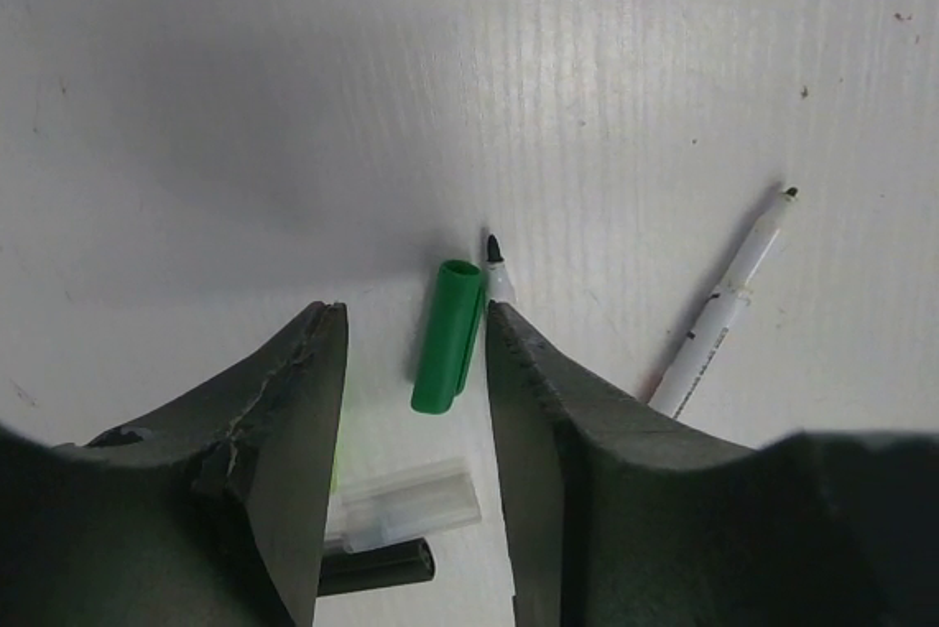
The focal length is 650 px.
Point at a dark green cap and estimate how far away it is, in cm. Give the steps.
Position in the image: (448, 338)
Edges: (434, 414), (466, 263)
Size in pixels = √((466 − 434)² + (414 − 263)²) = 154 px
Real size ≈ 4.3 cm
Depth = focal length × real size ÷ size in pixels = 650 × 4.3 ÷ 154 = 18.1 cm
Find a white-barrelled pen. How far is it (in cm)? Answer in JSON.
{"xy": [724, 306], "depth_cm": 17.5}
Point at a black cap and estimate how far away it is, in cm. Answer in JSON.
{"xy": [379, 566], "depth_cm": 19.6}
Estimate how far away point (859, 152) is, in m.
0.167
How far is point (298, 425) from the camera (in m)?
0.095
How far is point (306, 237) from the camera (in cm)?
16.4
